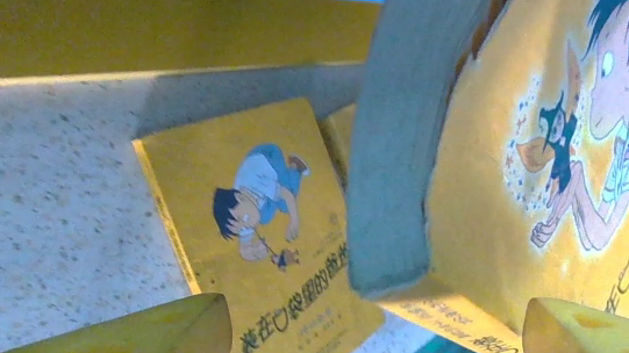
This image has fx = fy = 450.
1. If fog creeps into the image from the top edge, which of the flat yellow books seen at (259,247) or the raised yellow book seen at (579,131) is swallowed first?
A. the raised yellow book B. the flat yellow books
A
2. A time-of-flight sensor at the camera times light round trips. Which gives the longer round trip: the flat yellow books seen at (259,247) or the raised yellow book seen at (579,131)?
A. the flat yellow books B. the raised yellow book
A
3. If the raised yellow book seen at (579,131) and the flat yellow books seen at (259,247) were towed in a line straight toward the camera, would the raised yellow book seen at (579,131) be in front?
A. no B. yes
B
4. In a horizontally flipped copy of this photo, which side of the raised yellow book seen at (579,131) would the flat yellow books seen at (259,247) be on: left or right?
A. left B. right
B
5. Does nudging the flat yellow books seen at (259,247) on its left side, as the camera sees it, move it farther or closer, relative to the raised yellow book seen at (579,131)?
A. farther B. closer
B
